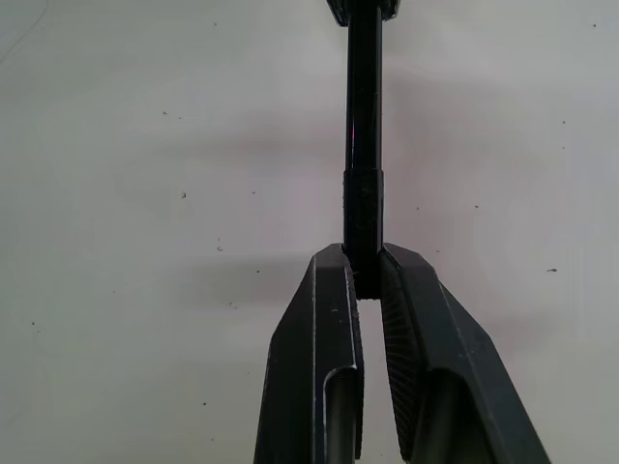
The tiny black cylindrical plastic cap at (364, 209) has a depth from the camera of ten centimetres.
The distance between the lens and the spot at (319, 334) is six centimetres.
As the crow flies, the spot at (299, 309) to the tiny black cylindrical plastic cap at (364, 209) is four centimetres.
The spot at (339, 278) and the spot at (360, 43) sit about seven centimetres from each other.
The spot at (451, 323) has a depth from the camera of seven centimetres.
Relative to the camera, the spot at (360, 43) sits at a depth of ten centimetres.
